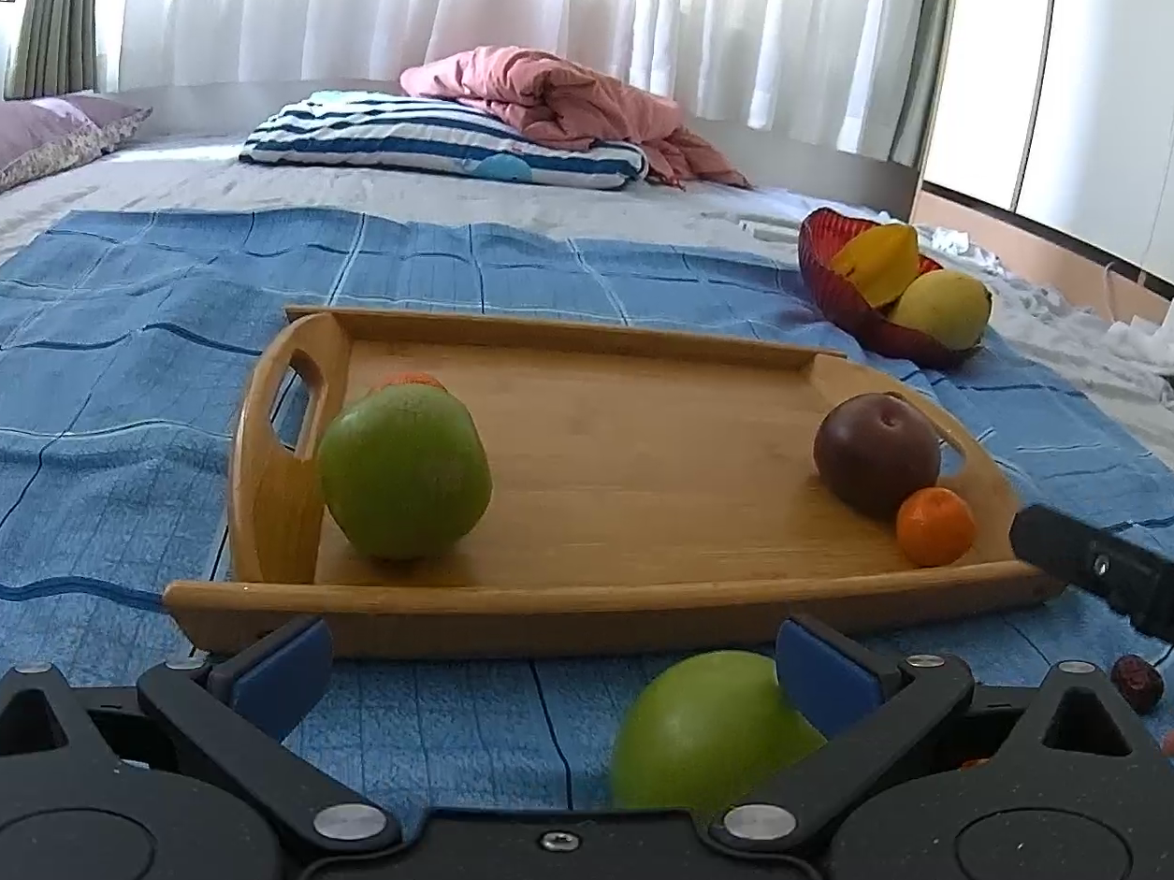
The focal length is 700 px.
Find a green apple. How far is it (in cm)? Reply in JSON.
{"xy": [406, 472], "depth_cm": 21.4}
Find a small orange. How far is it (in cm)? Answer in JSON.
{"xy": [934, 526], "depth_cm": 27.1}
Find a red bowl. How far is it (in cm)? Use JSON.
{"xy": [856, 308], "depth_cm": 58.0}
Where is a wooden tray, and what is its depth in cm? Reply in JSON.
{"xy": [657, 517], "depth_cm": 29.2}
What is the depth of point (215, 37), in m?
1.324
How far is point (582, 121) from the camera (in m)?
1.131
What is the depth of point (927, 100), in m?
1.611
